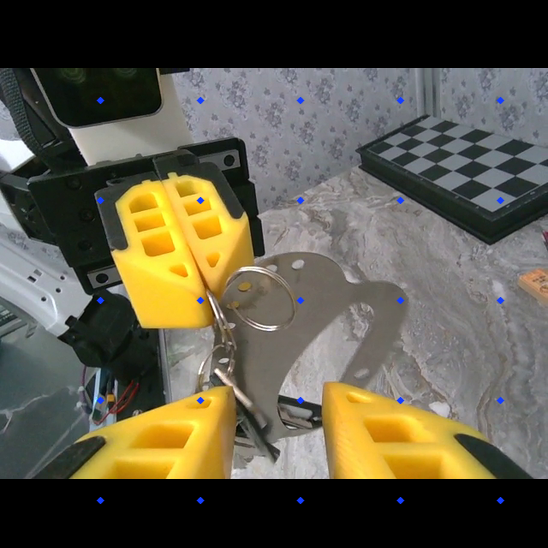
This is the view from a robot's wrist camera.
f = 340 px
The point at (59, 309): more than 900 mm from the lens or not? no
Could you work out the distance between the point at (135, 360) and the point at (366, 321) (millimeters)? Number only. 333
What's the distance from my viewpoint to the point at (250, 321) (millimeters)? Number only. 117
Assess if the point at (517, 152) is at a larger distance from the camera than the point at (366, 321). yes
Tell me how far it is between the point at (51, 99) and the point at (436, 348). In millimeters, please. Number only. 413
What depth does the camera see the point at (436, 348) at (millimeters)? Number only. 392
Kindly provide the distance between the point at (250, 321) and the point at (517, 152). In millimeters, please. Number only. 612
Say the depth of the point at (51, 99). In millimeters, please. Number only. 126
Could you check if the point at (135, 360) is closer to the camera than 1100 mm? yes
